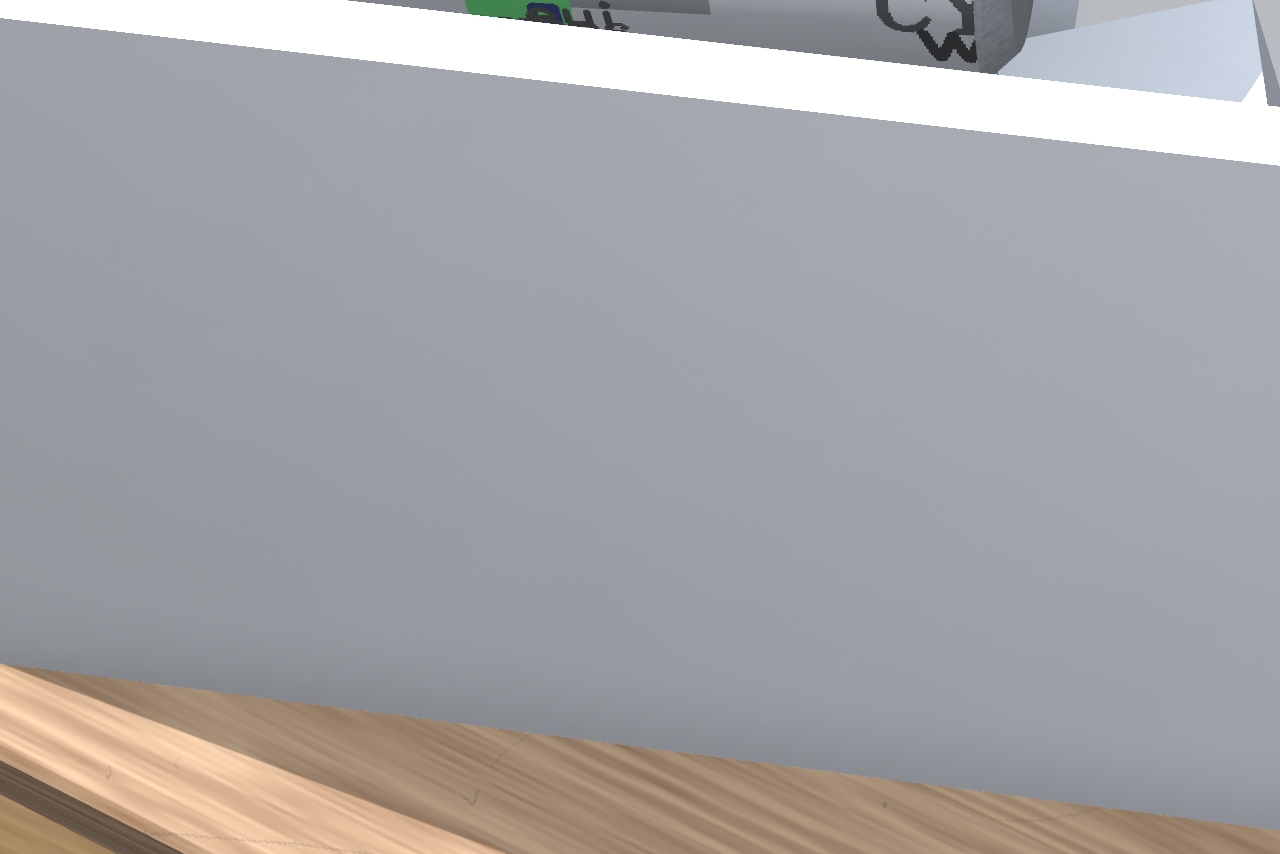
How far away does pixel (1051, 229) sit from the point where this was shot, in cm? Digits only. -> 38.5
Compute the depth of pixel (795, 327) in camera coordinates. [cm] Digits only. -> 41.7
Relative to the camera, is pixel (1213, 690) farther off than pixel (503, 231)? Yes or no? -> yes
From the viewpoint of this shot, is pixel (226, 650) under 100 centimeters away? Yes or no? -> yes
